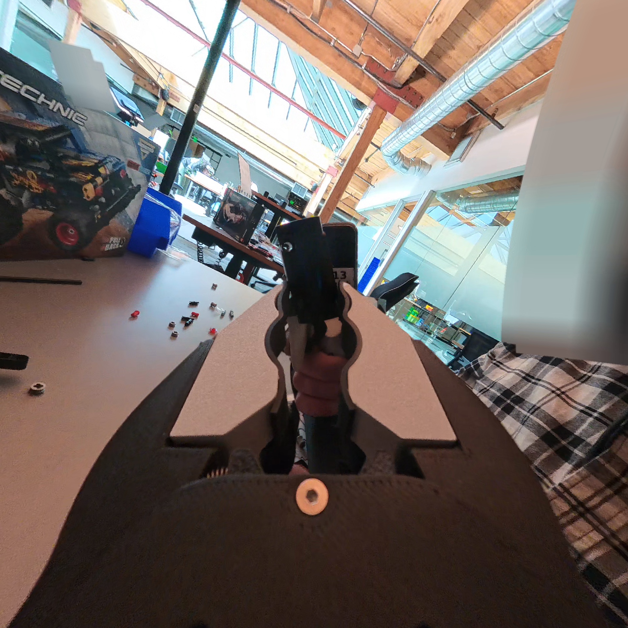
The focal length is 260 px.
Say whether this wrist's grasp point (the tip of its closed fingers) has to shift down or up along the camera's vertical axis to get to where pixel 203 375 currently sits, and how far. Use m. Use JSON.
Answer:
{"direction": "down", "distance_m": 0.034}

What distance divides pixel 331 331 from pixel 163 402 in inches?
6.56

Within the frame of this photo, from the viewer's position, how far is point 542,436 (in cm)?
23.3

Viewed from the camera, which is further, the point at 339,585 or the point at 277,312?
the point at 277,312

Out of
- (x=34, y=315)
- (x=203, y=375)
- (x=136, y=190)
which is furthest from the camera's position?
(x=136, y=190)

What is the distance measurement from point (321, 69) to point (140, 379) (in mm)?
4749

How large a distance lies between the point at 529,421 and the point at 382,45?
15.807ft

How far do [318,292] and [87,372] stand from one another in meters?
0.21

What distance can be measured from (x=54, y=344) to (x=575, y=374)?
469mm

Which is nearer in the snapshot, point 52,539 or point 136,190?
point 52,539

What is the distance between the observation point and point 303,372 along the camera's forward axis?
233mm

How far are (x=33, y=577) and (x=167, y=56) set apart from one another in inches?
284.62

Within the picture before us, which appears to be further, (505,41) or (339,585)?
(505,41)

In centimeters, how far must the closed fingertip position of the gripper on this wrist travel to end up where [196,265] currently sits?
55.3

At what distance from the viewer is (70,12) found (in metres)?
4.56

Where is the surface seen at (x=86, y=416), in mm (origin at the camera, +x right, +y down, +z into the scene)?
(-158, 71, 183)

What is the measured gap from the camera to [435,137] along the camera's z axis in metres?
3.81

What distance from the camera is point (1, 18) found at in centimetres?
412.5

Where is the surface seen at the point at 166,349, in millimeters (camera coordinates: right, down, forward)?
(-163, 39, 291)

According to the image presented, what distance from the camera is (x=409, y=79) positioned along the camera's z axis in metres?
3.56

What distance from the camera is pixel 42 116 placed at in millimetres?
252

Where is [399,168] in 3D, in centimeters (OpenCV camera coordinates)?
(145.8, -246.3, 447.3)

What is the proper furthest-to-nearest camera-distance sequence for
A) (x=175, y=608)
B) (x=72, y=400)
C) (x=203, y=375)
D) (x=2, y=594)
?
(x=72, y=400) > (x=2, y=594) > (x=203, y=375) > (x=175, y=608)

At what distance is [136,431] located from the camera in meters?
0.06

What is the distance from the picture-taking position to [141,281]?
1.325 ft

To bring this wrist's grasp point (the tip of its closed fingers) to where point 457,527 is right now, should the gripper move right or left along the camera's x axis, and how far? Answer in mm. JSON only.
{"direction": "right", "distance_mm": 24}

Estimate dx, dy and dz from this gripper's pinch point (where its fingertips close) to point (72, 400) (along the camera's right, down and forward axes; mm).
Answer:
(-173, 77, 36)
